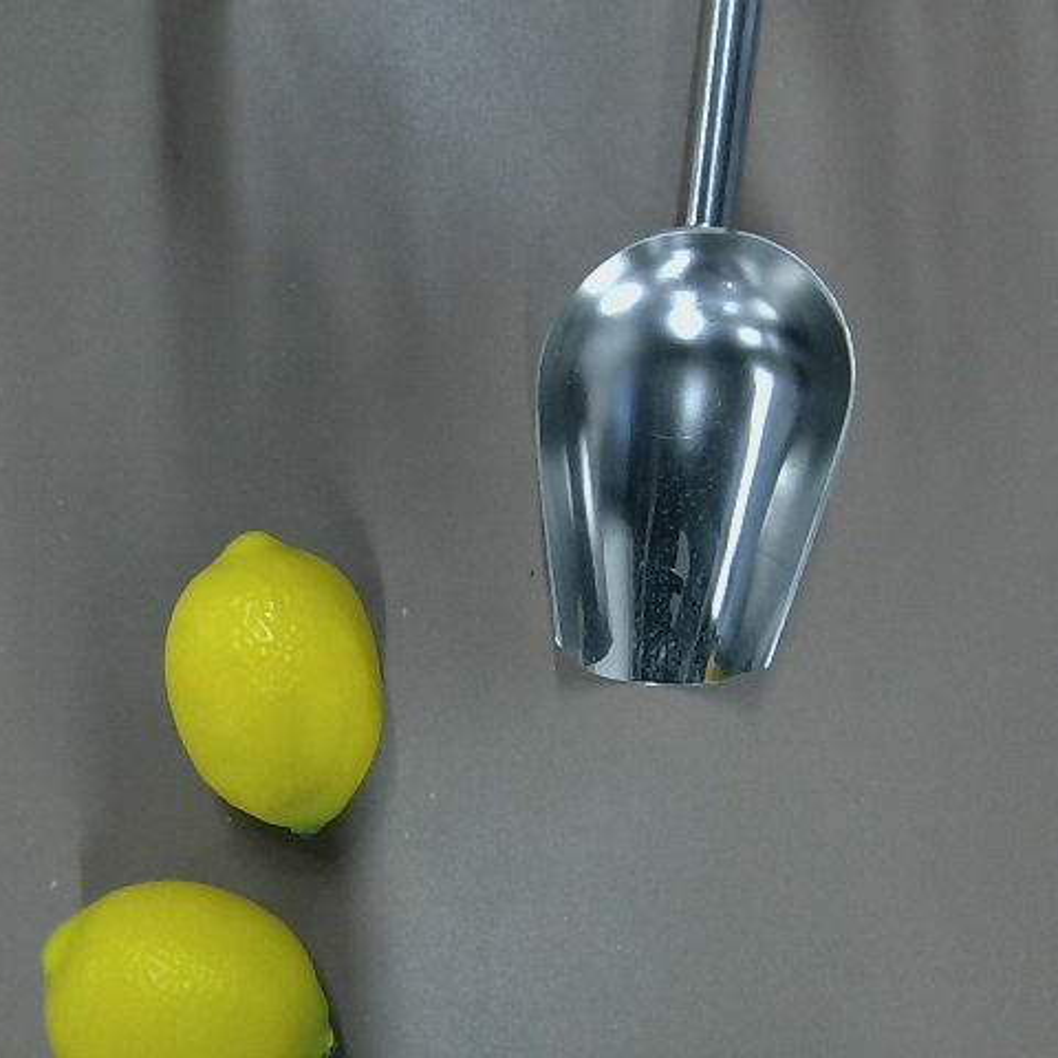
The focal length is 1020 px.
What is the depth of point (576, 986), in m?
0.347
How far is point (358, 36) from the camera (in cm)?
35.7
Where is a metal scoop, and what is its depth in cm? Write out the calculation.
Location: (695, 375)
Edges: (695, 82), (695, 682)
Apparent size = 682 − 82 = 600 px
Real size ≈ 18.8 cm
Distance from the camera = focal length × real size / apparent size = 1020 × 18.8 / 600 = 32.0 cm
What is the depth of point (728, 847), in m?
0.347
